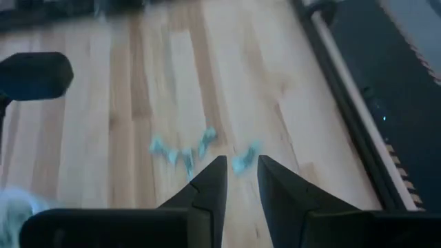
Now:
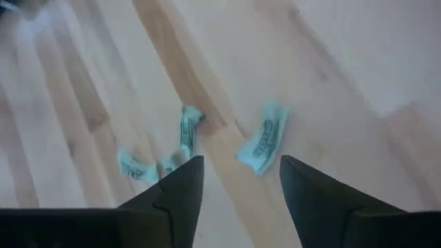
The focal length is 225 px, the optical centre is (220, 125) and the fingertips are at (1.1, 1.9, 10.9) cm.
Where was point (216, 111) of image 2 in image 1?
[224, 133]
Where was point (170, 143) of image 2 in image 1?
[191, 142]
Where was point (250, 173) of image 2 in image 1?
[233, 173]
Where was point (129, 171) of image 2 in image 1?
[159, 150]
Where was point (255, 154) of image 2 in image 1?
[240, 163]
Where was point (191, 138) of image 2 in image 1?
[206, 144]
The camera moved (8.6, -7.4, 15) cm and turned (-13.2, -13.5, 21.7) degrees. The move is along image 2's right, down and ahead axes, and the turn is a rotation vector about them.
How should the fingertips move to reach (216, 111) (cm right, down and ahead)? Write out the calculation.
In image 1: (224, 133)
Lens distortion: small
Without the rotation = (224, 133) rotated by (13.2, 13.5, -21.7) degrees = (271, 68)
Shift in x = 271 − 216 = 55 px
Pixels from centre = 271 − 220 = 51 px
Depth = (focal length × move right − pixels from centre × move ahead) ÷ shift = (225 × 8.6 − 51 × 15) ÷ 55 = (1935 − 765) ÷ 55 = 1170 ÷ 55 = 21.3 cm
Right of the camera = (x − centre x) × depth ÷ focal length = (216 − 220) × 21.3 ÷ 225 = -0.4 cm
Down from the camera = (y − centre y) × depth ÷ focal length = (111 − 125) × 21.3 ÷ 225 = -1.3 cm
Offset = (right, down, depth) − fingertips = (-0.4, -1.3, 21.3) − (1.1, 1.9, 10.9) = (-1.5, -3.2, 10.4) cm
Between the fingers? no
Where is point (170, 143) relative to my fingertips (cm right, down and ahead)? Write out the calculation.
In image 1: (191, 142)
Lens distortion: small
Without the rotation = (191, 142) rotated by (13.2, 13.5, -21.7) degrees = (242, 90)
Shift in x = 242 − 170 = 72 px
Pixels from centre = 242 − 220 = 22 px
Depth = (focal length × move right − pixels from centre × move ahead) ÷ shift = (225 × 8.6 − 22 × 15) ÷ 72 = (1935 − 330) ÷ 72 = 1605 ÷ 72 = 22.3 cm
Right of the camera = (x − centre x) × depth ÷ focal length = (170 − 220) × 22.3 ÷ 225 = -5.0 cm
Down from the camera = (y − centre y) × depth ÷ focal length = (143 − 125) × 22.3 ÷ 225 = 1.8 cm
Offset = (right, down, depth) − fingertips = (-5.0, 1.8, 22.3) − (1.1, 1.9, 10.9) = (-6.1, -0.1, 11.4) cm
Between the fingers? no
